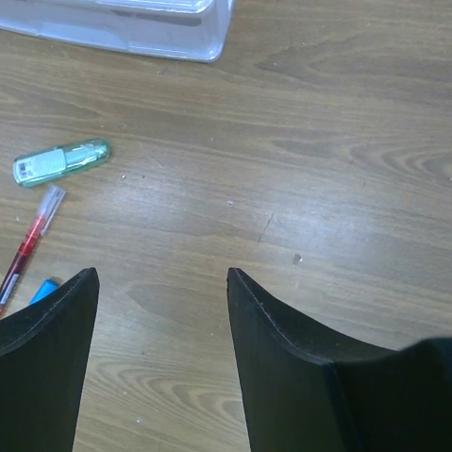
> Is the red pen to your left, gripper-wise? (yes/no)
yes
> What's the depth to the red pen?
around 12.4 inches
